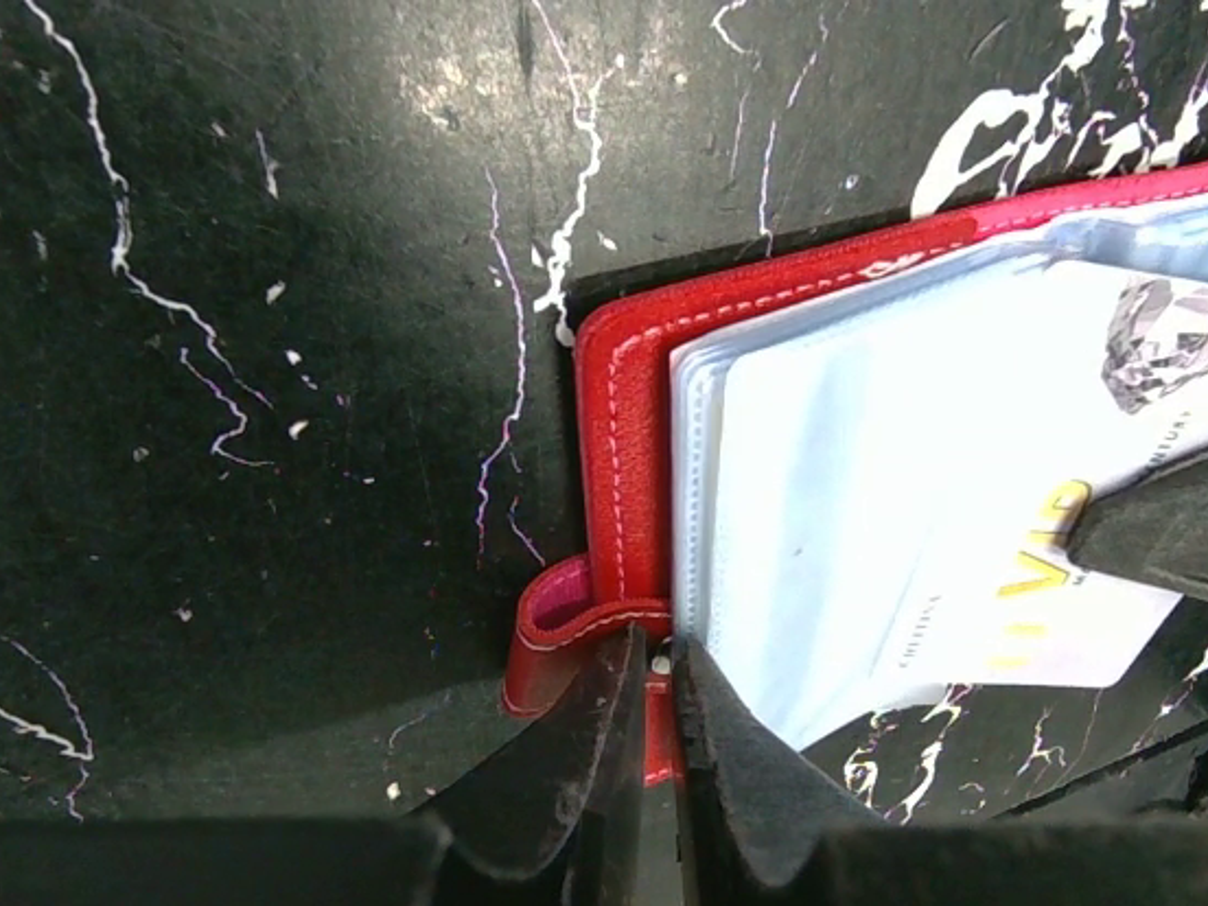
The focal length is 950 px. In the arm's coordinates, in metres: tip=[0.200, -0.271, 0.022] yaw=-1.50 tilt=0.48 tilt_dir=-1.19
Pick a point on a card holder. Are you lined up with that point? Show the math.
Card holder: at (598, 591)
Spot straight below the gripper: (634, 618)
Error right in the image ~ -0.008 m
Error up in the image ~ 0.015 m
Image right, in the arm's axes = (cos(yaw), sin(yaw)) = (cos(-1.50), sin(-1.50)) = (0.071, -0.997)
Image up, in the arm's axes = (-sin(yaw), cos(yaw)) = (0.997, 0.071)
Move = error right * image right + error up * image up = -0.008 * (0.071, -0.997) + 0.015 * (0.997, 0.071) = (0.014, 0.009) m
Target = tip + move = (0.200, -0.271) + (0.014, 0.009) = (0.214, -0.262) m
Distance to move = sqrt(0.014**2 + 0.009**2) = 0.017 m
Lined up (within 0.02 m)? 0.017 < 0.02, so yes
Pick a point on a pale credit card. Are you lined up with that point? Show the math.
Pale credit card: at (1171, 370)
Spot straight below the gripper: (634, 618)
Error right in the image ~ 0.076 m
Error up in the image ~ 0.039 m
Image right, in the arm's axes = (cos(yaw), sin(yaw)) = (cos(-1.50), sin(-1.50)) = (0.071, -0.997)
Image up, in the arm's axes = (-sin(yaw), cos(yaw)) = (0.997, 0.071)
Move = error right * image right + error up * image up = 0.076 * (0.071, -0.997) + 0.039 * (0.997, 0.071) = (0.044, -0.073) m
Target = tip + move = (0.200, -0.271) + (0.044, -0.073) = (0.244, -0.344) m
Distance to move = sqrt(0.044**2 + (-0.073)**2) = 0.085 m
Lined up (within 0.02 m)? 0.085 >= 0.02, so no
